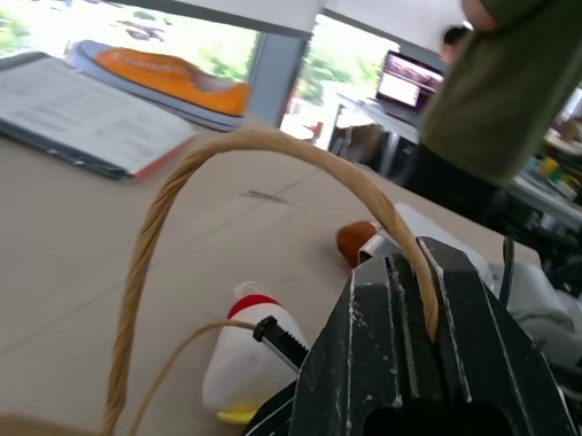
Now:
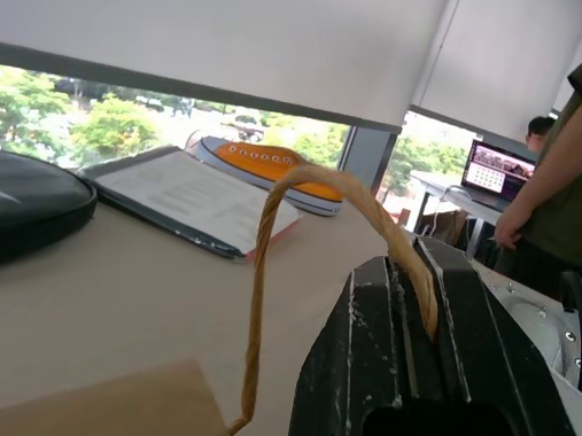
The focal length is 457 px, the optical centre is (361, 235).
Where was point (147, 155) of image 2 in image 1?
[8, 62]
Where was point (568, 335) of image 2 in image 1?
hidden
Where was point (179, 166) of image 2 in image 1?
[49, 77]
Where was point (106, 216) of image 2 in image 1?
out of view
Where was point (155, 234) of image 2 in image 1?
[26, 155]
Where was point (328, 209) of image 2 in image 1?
[228, 124]
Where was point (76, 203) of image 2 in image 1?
out of view
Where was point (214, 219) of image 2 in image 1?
[95, 137]
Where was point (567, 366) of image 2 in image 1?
hidden
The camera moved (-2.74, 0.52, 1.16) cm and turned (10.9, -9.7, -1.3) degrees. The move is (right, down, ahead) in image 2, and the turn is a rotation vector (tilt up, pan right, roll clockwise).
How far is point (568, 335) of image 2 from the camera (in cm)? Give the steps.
In image 1: hidden, so can't triangulate
Depth ≈ 23.8 cm
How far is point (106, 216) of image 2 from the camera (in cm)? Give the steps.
In image 1: out of view, so can't triangulate
Depth ≈ 49.7 cm
